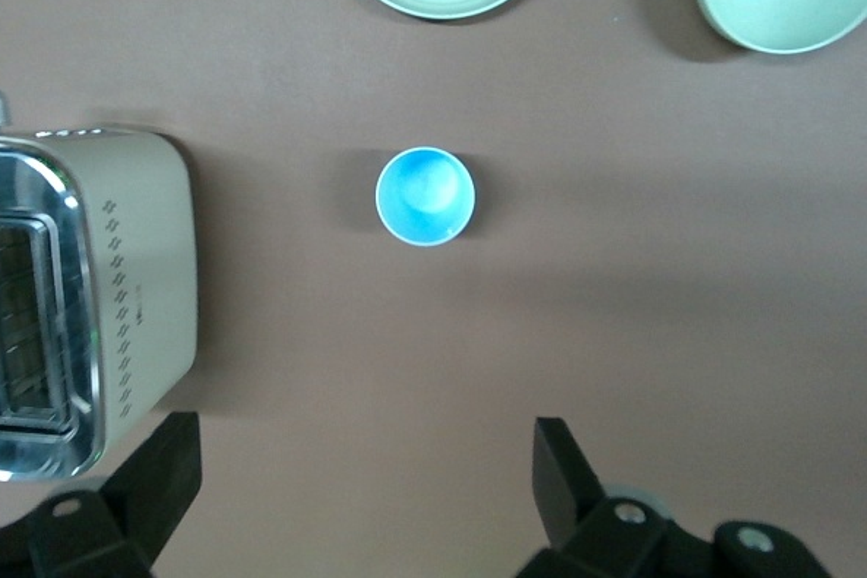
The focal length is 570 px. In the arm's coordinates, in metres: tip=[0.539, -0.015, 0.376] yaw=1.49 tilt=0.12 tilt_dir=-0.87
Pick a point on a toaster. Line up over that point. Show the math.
Toaster: pixel (65, 300)
Where the gripper would land: (421, 247)
Gap right in the image ≈ -0.236 m
Gap up in the image ≈ -0.016 m
Image right, in the arm's axes = (cos(yaw), sin(yaw)) = (cos(1.49), sin(1.49)) = (0.081, 0.997)
Image up, in the arm's axes = (-sin(yaw), cos(yaw)) = (-0.997, 0.081)
Move = gap right × image right + gap up × image up = -0.236 × (0.081, 0.997) + (-0.016) × (-0.997, 0.081) = (-0.003, -0.237) m
Goal = tip + move = (0.539, -0.015) + (-0.003, -0.237) = (0.536, -0.252) m
Length of the move = √((-0.003)² + (-0.237)²) = 0.237 m
Lined up to begin with (within 0.02 m)? 0.237 ≥ 0.02, so no
